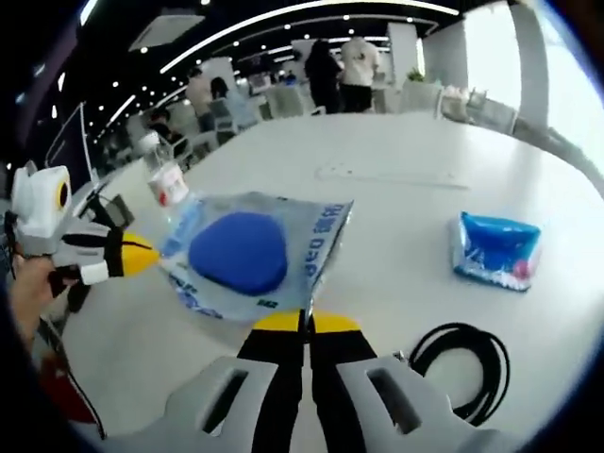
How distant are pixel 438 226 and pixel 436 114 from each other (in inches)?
78.01

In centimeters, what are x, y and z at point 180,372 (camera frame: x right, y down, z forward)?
(-12.5, 15.0, 12.8)

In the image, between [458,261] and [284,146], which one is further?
[284,146]

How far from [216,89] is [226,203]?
2.587 meters

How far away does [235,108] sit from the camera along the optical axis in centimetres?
215.0

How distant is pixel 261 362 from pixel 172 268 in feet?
0.561

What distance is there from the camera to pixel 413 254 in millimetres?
202

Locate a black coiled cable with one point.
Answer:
(462, 368)

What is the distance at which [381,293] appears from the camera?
0.176 metres

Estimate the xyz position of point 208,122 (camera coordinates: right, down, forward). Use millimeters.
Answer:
(-1474, -1517, 2487)

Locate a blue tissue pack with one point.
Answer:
(496, 249)

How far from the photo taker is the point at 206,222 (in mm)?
206

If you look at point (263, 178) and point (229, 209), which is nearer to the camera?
point (229, 209)

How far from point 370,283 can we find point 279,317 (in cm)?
12.3

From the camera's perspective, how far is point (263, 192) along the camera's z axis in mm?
355

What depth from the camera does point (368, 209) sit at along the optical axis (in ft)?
0.897

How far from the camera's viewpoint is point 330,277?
0.657 ft

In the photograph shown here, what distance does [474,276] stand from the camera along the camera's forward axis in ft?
0.509
